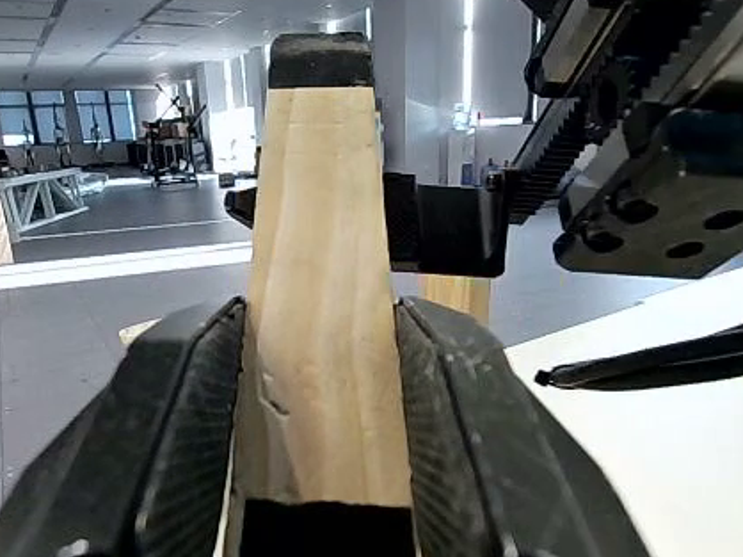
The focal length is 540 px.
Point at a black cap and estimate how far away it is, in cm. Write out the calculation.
Position in the image: (320, 64)
Edge pixels: (268, 62), (371, 59)
Apparent span = √((371 − 268)² + (62 − 59)²) = 103 px
Actual span ≈ 2.4 cm
Depth = focal length × actual span / apparent span = 540 × 2.4 / 103 = 12.6 cm
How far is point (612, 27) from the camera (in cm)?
11.4
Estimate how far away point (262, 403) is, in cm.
9.1
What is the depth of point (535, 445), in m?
0.061
